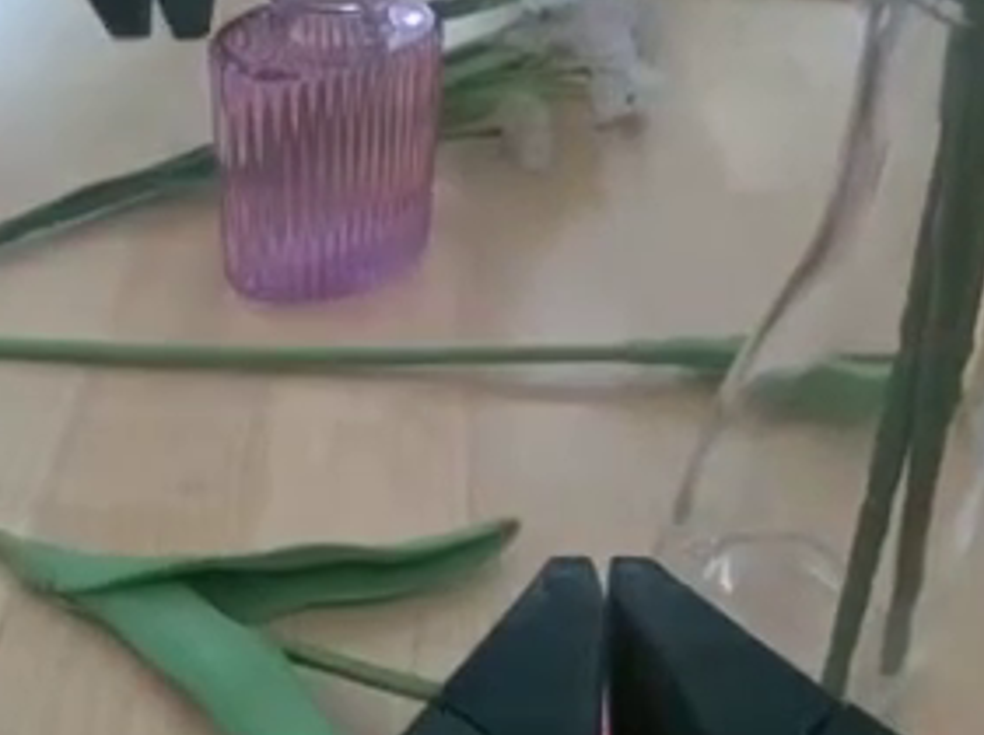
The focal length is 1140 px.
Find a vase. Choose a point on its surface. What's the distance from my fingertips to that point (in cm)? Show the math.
Where the fingertips would meet: pixel (605, 617), depth: about 10.9 cm
Vase: pixel (327, 57), depth: about 27.6 cm
Forward = object depth - fingertip depth = 27.6 - 10.9 = 16.7 cm
Right of the fingertips: about -5.1 cm
Down from the fingertips: about -10.7 cm
Distance = sqrt(forward^2 + right^2 + down^2) = sqrt(16.7^2 + (-5.1)^2 + (-10.7)^2) = 20.5 cm
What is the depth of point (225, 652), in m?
0.21
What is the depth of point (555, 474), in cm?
27.1
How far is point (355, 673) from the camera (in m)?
0.22
